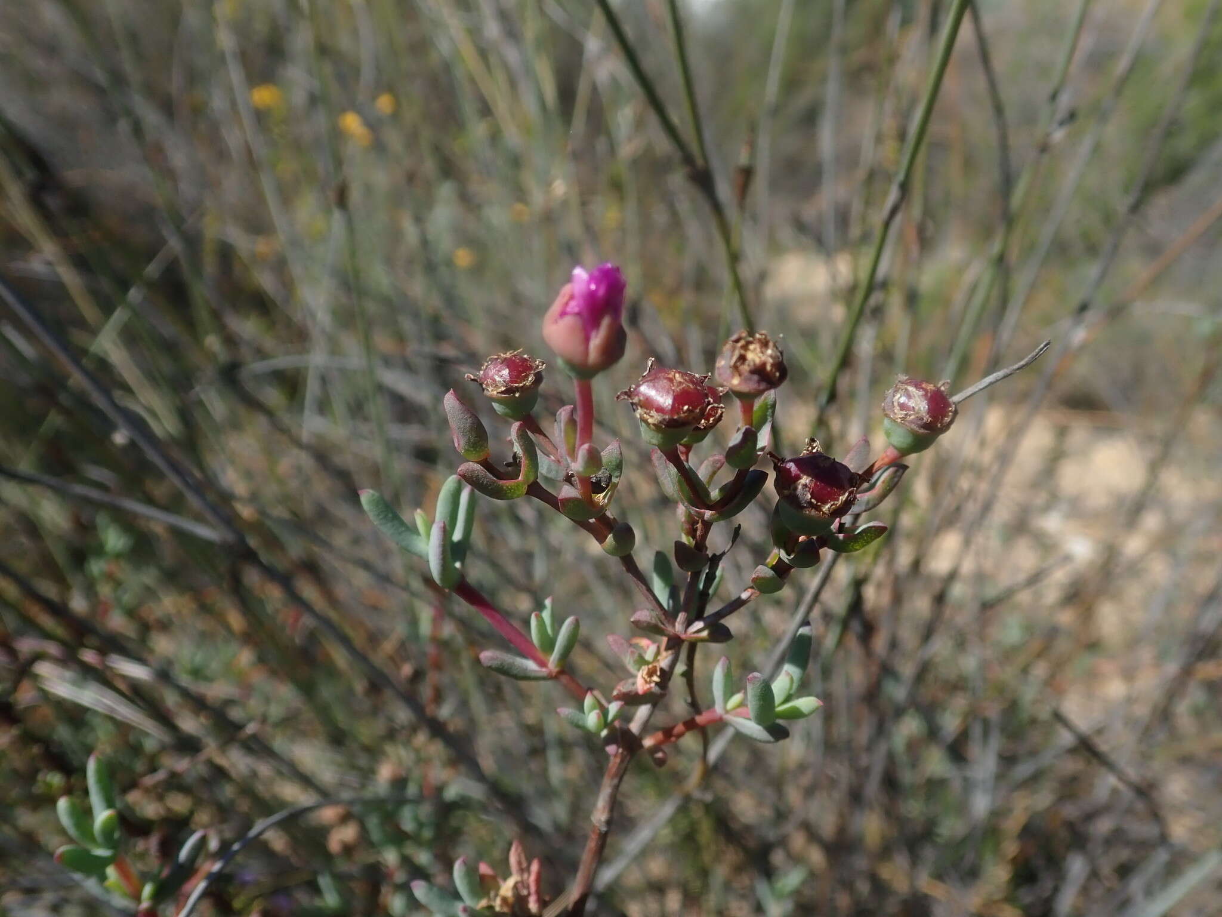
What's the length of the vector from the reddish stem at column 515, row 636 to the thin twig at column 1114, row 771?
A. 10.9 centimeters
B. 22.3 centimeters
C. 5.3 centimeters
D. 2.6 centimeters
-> A
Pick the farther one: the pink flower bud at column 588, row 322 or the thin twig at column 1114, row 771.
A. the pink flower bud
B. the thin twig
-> B
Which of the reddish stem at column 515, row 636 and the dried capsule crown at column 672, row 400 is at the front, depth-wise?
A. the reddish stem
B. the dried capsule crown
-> B
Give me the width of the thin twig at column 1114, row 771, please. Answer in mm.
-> 2 millimeters
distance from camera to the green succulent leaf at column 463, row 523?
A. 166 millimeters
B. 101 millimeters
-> B
